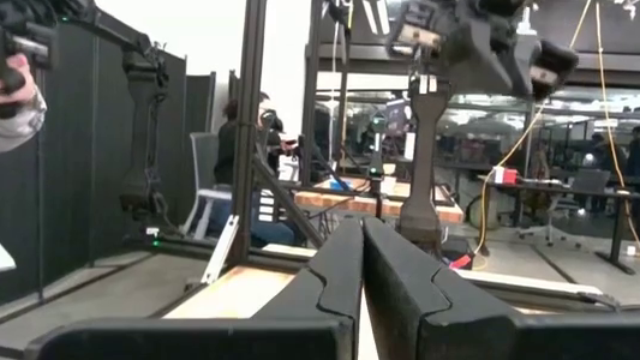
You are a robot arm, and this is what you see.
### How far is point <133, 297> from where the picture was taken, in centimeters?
260.3 centimeters

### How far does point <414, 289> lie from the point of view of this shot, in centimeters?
6.6 centimeters

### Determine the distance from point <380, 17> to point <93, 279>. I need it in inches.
127.1 inches

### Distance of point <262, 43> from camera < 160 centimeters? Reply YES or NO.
YES

